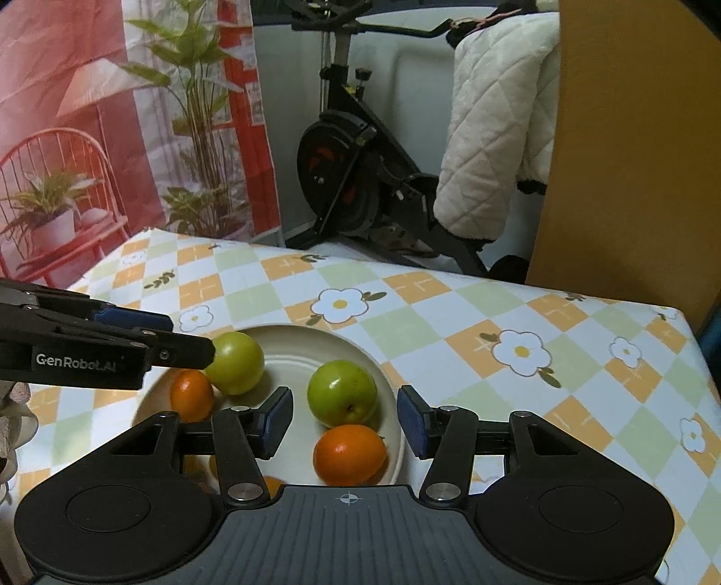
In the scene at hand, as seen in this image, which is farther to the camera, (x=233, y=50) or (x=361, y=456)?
(x=233, y=50)

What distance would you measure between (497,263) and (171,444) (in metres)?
1.202

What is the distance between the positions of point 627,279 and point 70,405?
711 millimetres

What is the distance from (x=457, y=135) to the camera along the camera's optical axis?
581 mm

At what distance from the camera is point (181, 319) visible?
0.343 metres

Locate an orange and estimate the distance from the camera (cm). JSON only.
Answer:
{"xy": [349, 455], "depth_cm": 18.1}

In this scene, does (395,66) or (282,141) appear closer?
(395,66)

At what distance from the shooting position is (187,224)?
0.943 meters

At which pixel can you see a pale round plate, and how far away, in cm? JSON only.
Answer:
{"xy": [293, 356], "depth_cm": 27.4}

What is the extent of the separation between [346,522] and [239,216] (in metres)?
1.123

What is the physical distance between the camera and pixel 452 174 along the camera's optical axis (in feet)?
2.033

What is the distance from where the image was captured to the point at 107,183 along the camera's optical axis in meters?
0.703

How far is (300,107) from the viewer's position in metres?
1.292

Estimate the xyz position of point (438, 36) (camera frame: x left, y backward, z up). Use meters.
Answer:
(-0.305, -0.798, 0.928)

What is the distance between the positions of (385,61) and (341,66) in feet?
0.935

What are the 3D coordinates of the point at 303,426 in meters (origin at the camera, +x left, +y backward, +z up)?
(0.031, -0.231, -0.081)

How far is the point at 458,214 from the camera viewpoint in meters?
0.652

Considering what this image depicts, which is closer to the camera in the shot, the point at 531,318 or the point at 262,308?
the point at 531,318

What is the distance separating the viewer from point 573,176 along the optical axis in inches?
13.98
